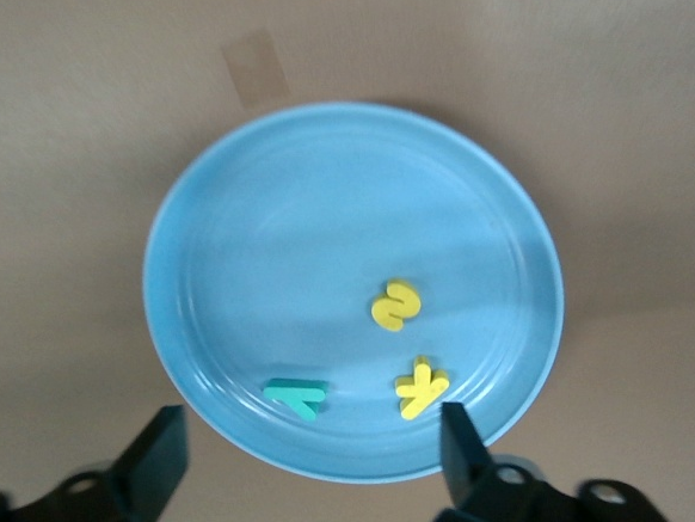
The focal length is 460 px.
Tell me the distance between the camera and the blue plate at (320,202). Tell me briefly.
Approximately 8.6in.
